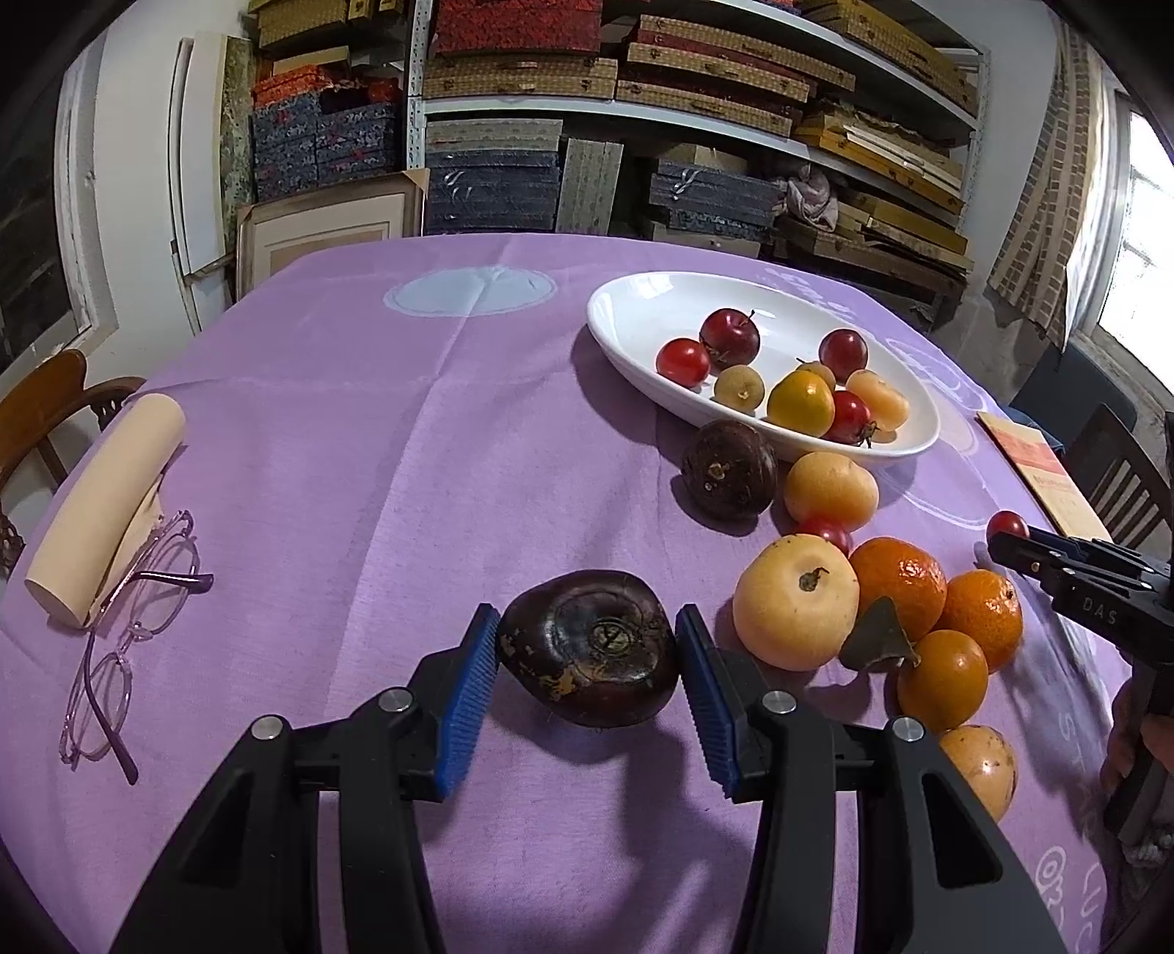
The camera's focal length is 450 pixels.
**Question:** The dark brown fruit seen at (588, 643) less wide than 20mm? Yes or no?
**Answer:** No.

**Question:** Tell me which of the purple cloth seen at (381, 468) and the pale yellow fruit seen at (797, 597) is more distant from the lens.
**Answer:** purple cloth

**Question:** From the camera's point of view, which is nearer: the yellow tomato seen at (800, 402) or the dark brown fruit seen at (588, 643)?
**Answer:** dark brown fruit

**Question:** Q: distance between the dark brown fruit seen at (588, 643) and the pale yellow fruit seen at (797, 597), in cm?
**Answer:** 6.9

